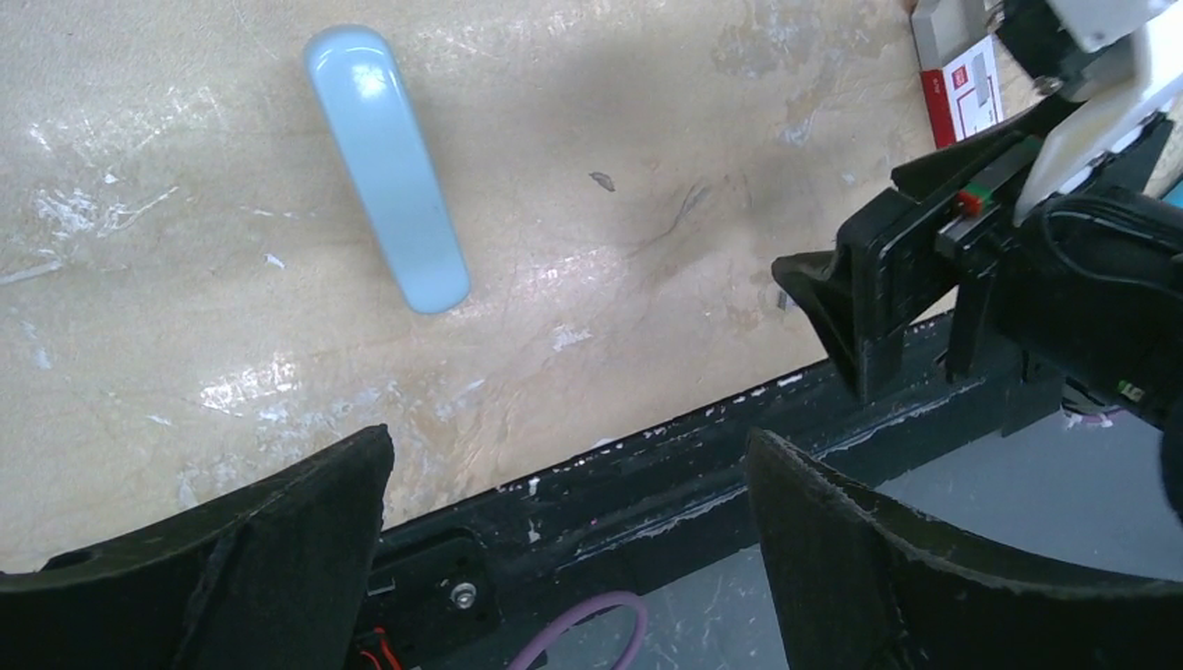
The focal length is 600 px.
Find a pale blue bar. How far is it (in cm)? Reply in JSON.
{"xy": [359, 87], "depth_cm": 18.8}
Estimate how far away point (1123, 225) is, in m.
0.170
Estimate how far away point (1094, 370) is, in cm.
17.6
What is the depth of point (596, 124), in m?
0.275
